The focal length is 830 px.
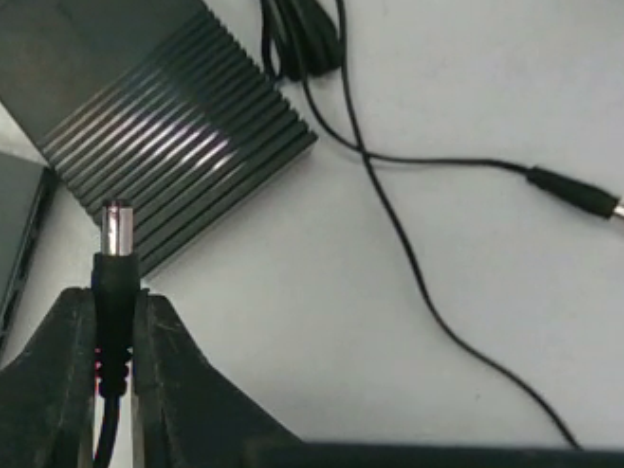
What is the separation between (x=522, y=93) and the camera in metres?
0.27

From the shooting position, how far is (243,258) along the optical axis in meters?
0.26

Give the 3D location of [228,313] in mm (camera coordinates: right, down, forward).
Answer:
(-26, 25, 257)

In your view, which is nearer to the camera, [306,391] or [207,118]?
[207,118]

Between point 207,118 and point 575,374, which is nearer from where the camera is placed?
point 207,118

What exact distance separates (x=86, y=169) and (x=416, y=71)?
0.11 metres

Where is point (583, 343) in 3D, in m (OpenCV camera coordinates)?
(0.079, 0.033, 0.271)

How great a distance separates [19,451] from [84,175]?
163 mm

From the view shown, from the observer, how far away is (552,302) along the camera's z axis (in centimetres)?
27.0

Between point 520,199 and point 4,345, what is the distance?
0.17m

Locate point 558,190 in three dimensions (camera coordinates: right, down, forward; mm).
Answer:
(72, -13, 268)

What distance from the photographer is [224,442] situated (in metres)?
0.08

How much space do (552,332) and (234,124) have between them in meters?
0.12

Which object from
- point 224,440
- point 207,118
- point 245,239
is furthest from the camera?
point 245,239

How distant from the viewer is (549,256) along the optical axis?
0.889 feet

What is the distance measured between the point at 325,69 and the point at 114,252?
135 mm

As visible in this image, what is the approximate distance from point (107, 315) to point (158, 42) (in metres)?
0.12

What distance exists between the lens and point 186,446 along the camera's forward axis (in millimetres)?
78

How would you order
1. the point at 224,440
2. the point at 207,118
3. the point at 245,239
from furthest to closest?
the point at 245,239 → the point at 207,118 → the point at 224,440

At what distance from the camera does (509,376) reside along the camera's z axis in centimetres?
26.7

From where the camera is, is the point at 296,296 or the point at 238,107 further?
the point at 296,296

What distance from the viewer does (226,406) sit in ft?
0.30

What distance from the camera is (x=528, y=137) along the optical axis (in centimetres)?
27.2
